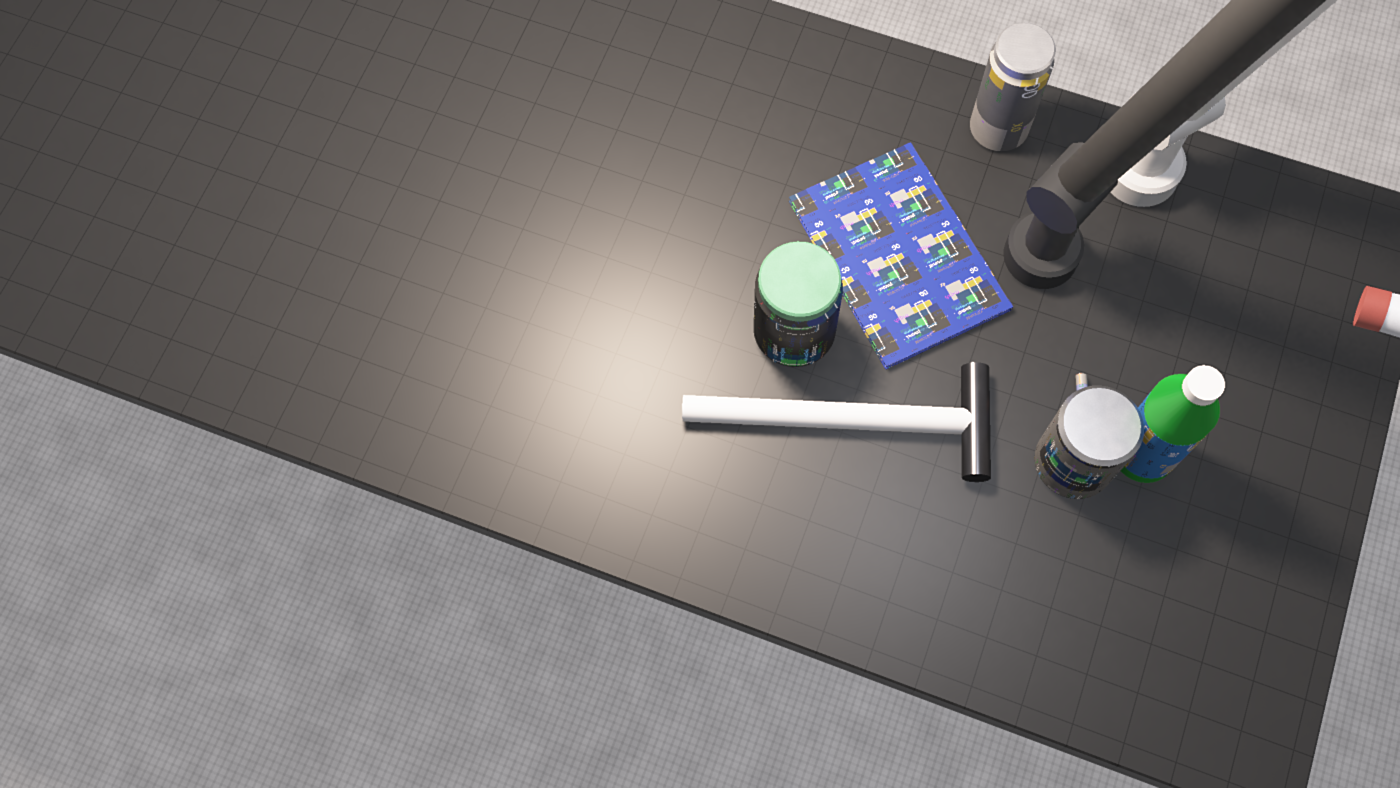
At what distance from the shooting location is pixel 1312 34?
2.515 meters

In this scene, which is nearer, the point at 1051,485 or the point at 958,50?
the point at 1051,485

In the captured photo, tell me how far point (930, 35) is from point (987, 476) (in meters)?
1.440

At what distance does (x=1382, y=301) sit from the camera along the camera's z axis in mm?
1008

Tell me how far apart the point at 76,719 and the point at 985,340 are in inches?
61.10

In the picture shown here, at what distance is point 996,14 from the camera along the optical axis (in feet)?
8.349

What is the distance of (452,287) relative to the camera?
1.396 m

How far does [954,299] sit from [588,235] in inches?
14.50

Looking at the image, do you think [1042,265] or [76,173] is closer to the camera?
[1042,265]

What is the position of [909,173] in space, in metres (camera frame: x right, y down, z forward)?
(0.211, -0.222, 1.418)

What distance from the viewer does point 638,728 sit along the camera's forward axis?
2.119 metres

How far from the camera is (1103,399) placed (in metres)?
1.224

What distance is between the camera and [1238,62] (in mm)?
965

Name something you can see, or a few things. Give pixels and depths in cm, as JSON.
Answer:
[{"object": "can", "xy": [1089, 441], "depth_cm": 121.1}, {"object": "jar", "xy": [1012, 86], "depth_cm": 132.0}]

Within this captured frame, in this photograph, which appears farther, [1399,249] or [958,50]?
[958,50]

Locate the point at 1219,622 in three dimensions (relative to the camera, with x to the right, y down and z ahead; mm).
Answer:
(467, 205, 1264)

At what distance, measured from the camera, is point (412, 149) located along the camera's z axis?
1.451 meters

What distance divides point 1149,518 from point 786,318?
38.6 centimetres
